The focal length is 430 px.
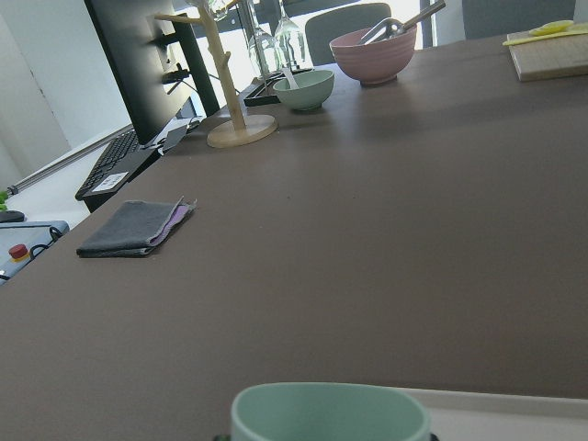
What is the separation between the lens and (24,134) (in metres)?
2.141

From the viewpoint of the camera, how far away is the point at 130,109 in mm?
829

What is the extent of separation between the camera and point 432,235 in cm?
44.9

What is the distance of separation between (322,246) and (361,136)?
31.8 centimetres

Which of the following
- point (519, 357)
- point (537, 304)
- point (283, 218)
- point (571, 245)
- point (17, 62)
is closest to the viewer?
point (519, 357)

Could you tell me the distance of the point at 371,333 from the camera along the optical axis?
1.157 feet

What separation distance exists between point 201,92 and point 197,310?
0.809 meters

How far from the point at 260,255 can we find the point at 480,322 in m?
0.242

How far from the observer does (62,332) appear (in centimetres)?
45.0

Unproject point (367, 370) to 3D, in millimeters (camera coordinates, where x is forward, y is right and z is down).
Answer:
(323, 55, 112)

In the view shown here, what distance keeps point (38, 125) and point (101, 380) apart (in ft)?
7.103

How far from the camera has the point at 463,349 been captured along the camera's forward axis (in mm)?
320

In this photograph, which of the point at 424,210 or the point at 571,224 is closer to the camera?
the point at 571,224

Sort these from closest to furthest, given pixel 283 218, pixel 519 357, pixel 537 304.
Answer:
1. pixel 519 357
2. pixel 537 304
3. pixel 283 218

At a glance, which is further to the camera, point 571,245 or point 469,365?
point 571,245

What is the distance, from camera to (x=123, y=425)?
0.331m

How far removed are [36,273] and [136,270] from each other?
164 mm

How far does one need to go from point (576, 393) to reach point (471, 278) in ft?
0.416

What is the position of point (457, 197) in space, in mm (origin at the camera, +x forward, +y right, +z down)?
(499, 190, -30)

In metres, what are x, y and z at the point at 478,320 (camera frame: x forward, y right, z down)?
(0.340, 0.146, 0.077)

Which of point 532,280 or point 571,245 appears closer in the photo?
point 532,280

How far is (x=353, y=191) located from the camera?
1.861 feet

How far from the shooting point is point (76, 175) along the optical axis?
1.229 m
